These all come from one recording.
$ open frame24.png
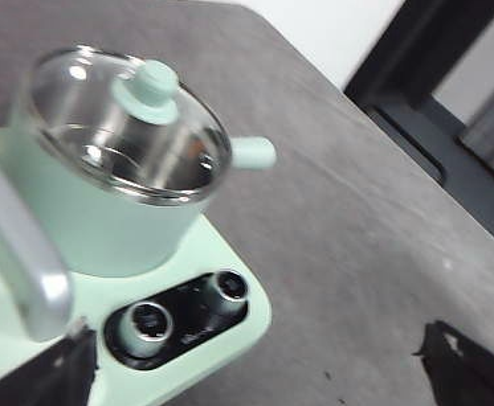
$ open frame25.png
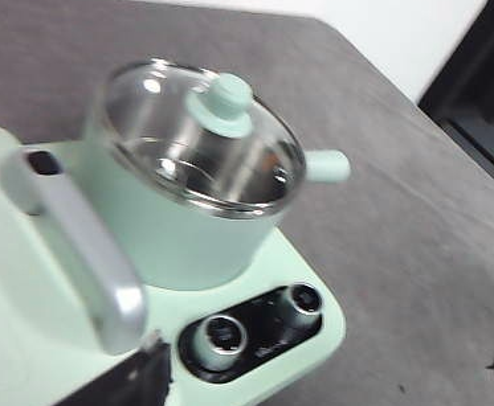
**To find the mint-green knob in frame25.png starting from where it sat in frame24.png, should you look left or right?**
Right.

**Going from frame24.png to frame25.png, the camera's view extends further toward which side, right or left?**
Left.

